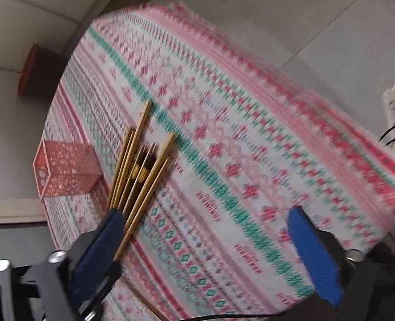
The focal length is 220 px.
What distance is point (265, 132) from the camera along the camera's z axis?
20.6 cm

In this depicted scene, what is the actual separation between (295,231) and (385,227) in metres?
0.125

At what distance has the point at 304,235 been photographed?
0.092 metres

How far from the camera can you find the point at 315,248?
8.1 centimetres

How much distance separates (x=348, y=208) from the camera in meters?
0.160

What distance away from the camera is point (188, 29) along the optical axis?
0.897 ft

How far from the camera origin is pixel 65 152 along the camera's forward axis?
31.8cm

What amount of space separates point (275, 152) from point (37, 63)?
3.363ft

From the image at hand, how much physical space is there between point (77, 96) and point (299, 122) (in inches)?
17.31

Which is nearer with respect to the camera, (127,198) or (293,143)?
(293,143)

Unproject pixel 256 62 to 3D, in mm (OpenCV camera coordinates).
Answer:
(68, -113, 234)

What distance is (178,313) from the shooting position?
259 mm

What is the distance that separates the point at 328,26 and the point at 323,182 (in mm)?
424

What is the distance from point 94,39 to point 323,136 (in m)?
0.481

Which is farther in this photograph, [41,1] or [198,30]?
[41,1]

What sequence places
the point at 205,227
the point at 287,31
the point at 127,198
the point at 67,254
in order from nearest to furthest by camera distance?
the point at 67,254, the point at 205,227, the point at 127,198, the point at 287,31

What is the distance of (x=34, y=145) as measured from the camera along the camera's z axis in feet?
2.525

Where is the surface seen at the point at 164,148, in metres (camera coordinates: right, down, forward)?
(-0.040, -0.014, 0.269)

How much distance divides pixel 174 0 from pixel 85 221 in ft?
2.422

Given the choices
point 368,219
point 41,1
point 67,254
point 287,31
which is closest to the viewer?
point 67,254

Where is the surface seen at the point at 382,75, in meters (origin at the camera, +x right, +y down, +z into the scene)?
(0.377, -0.170, 0.316)

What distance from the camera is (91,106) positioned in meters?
0.390

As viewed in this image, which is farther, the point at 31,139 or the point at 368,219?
the point at 31,139
